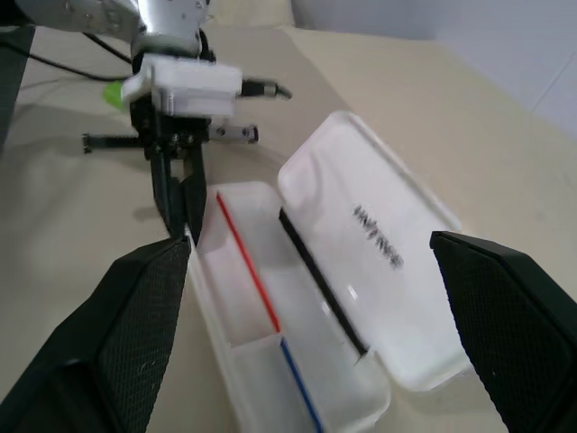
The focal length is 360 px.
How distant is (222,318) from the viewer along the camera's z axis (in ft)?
0.766

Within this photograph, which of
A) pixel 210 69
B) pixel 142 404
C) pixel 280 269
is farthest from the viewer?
pixel 280 269

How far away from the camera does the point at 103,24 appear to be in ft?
0.801

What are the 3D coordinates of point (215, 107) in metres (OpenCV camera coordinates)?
(-0.041, -0.066, 0.216)

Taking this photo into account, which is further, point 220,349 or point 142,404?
point 220,349

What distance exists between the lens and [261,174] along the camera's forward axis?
1.145 ft

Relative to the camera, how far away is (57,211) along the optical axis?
26.6cm

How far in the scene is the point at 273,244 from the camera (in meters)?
0.290

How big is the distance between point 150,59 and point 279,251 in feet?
0.535

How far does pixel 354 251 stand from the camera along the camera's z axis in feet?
0.802

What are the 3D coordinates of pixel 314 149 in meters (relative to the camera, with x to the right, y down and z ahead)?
(0.024, -0.052, 0.278)

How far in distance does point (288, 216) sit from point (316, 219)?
30 mm

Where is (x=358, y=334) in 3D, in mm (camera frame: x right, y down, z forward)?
(50, 79, 237)

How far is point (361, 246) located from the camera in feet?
0.789

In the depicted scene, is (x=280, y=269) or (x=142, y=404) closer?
(x=142, y=404)

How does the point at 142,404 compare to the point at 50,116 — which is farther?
the point at 50,116

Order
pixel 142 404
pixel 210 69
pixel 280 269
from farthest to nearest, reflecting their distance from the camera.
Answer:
pixel 280 269
pixel 210 69
pixel 142 404

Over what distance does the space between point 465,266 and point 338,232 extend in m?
0.171

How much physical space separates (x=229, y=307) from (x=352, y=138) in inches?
5.82

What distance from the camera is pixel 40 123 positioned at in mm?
331

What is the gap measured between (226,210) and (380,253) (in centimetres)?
13.4

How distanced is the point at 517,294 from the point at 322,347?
182mm

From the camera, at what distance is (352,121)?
0.858ft
